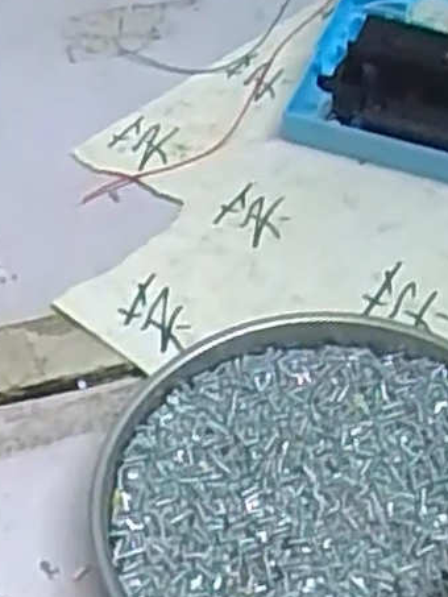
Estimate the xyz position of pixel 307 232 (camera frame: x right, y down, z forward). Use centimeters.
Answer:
(3.3, -2.6, 39.6)

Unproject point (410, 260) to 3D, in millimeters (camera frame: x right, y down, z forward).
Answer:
(71, -15, 381)

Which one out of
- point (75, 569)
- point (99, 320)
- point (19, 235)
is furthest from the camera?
point (19, 235)

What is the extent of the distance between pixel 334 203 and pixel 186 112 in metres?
0.092

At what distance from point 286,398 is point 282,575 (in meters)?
0.063

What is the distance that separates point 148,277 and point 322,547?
12.9 centimetres

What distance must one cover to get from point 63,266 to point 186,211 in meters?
0.056

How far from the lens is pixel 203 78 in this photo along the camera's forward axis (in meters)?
0.477

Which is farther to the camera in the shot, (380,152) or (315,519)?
(380,152)

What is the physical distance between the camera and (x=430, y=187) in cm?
41.4

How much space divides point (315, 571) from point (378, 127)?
7.77 inches

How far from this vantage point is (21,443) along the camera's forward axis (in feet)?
1.099

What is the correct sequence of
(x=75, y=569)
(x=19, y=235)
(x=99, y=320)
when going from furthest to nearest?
1. (x=19, y=235)
2. (x=99, y=320)
3. (x=75, y=569)

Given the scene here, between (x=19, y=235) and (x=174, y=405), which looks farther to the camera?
(x=19, y=235)

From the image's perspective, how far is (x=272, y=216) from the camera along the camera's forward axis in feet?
1.315

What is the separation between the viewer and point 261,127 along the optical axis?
45.0cm

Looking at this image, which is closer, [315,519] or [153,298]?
[315,519]

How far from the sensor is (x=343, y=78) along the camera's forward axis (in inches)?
16.60

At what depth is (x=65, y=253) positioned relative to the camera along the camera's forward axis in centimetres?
39.0

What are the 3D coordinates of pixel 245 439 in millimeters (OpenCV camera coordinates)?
(7, 45, 321)

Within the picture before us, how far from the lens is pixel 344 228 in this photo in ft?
1.292

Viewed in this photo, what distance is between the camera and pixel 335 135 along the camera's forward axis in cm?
42.2

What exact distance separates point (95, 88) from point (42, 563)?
0.813 ft
